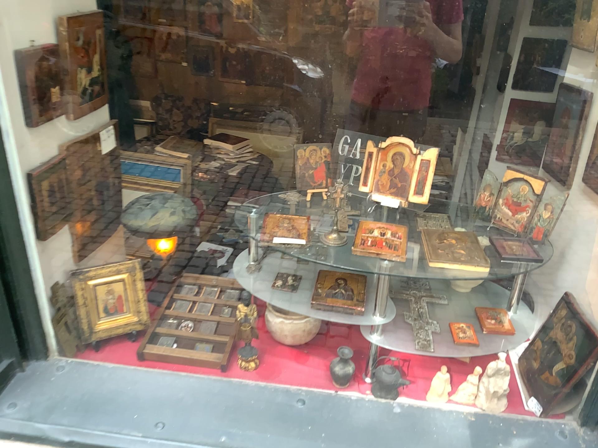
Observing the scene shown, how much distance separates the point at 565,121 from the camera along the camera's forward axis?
3.38 feet

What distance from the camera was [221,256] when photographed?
1979 mm

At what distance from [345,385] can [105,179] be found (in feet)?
3.17

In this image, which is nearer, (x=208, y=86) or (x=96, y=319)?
(x=208, y=86)

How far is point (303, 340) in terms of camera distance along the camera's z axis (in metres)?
1.52

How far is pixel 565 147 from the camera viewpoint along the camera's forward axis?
1057 mm

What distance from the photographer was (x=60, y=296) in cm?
141

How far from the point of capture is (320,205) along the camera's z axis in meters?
1.39

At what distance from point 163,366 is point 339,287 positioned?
55 cm

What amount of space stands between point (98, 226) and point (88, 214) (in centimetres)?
8

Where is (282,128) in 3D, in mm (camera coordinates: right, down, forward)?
(-24, -202, 1046)

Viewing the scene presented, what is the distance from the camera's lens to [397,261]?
1.23m

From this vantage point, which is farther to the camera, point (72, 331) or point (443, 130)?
point (72, 331)

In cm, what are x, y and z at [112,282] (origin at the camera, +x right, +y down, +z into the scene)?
(-55, 17, 149)

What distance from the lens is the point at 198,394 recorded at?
1.32m

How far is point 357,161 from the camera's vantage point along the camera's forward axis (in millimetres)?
1080

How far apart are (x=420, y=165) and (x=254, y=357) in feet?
2.42

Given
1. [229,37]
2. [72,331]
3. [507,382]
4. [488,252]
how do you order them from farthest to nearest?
[72,331]
[507,382]
[488,252]
[229,37]

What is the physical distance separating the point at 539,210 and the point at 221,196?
2.84ft

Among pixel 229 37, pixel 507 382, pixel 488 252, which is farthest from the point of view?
pixel 507 382

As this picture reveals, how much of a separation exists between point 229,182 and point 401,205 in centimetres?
40

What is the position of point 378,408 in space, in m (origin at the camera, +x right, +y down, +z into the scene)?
(0.22, 0.48, 1.30)

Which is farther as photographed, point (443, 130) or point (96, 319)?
point (96, 319)
